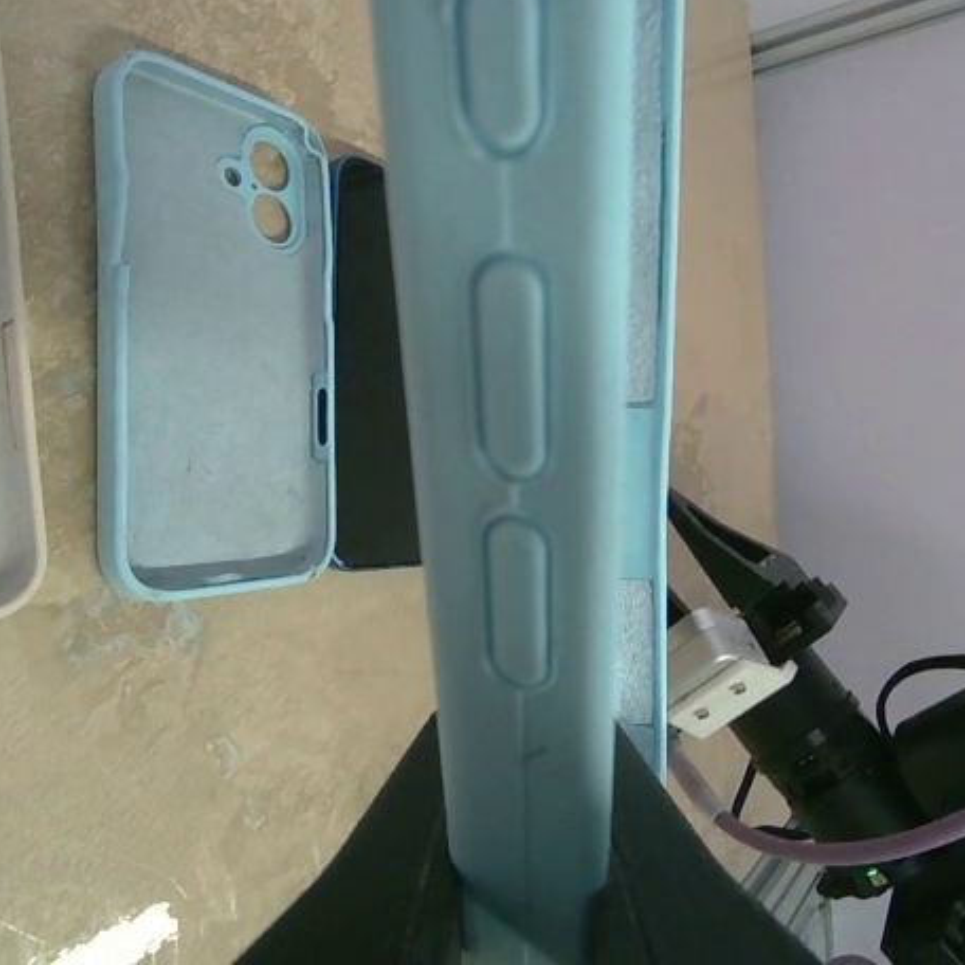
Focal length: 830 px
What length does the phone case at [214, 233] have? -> ~15.1 cm
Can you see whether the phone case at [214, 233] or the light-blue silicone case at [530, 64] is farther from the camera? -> the phone case
